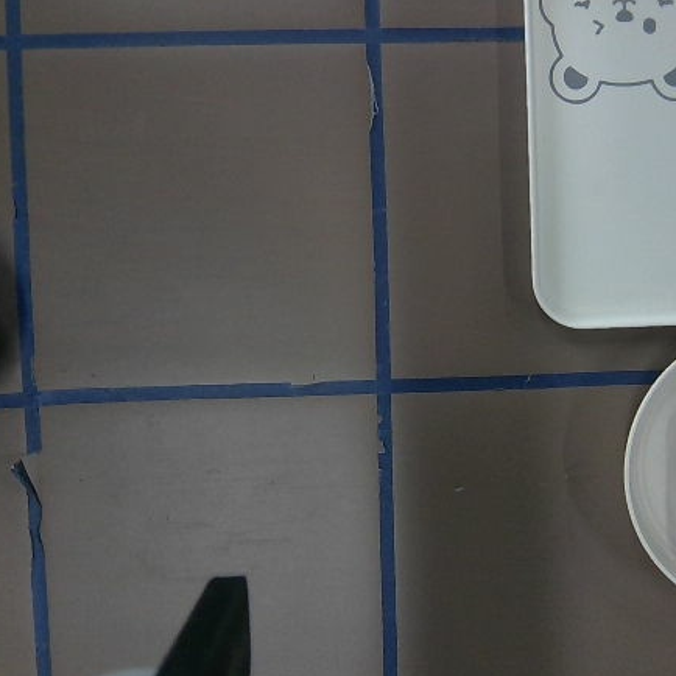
The side of the gripper that the plate at (661, 438) is on is the right.
Along where the gripper points, the separation between its tips and the plate at (661, 438) is 13.4 inches.
